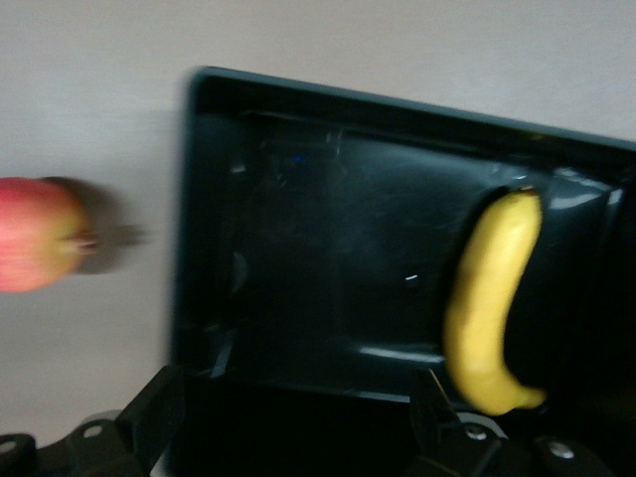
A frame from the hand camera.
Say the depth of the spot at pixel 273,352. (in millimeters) 328 millimeters.
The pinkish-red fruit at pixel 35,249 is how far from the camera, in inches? 9.3 inches.
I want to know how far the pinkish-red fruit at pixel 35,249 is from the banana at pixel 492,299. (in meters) 0.304 meters.
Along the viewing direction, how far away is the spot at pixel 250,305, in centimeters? 31.6 centimeters.
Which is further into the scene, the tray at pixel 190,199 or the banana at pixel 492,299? The banana.
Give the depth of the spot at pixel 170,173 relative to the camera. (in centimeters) 28.8 centimeters.
